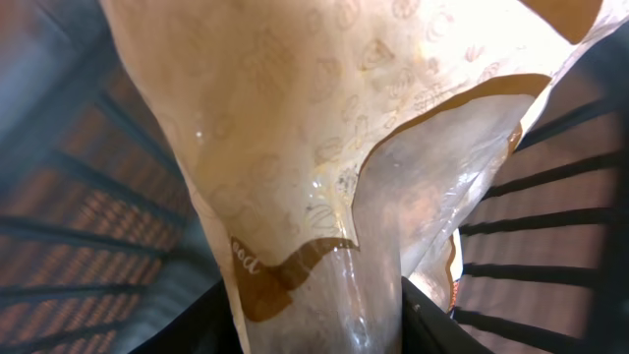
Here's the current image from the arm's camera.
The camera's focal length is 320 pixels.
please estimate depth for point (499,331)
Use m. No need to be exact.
0.19 m

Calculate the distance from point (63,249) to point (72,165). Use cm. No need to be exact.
6 cm

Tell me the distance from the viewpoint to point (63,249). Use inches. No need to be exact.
7 in

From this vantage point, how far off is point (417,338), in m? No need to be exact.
0.07 m

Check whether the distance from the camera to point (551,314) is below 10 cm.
No

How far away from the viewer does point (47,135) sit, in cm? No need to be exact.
15 cm

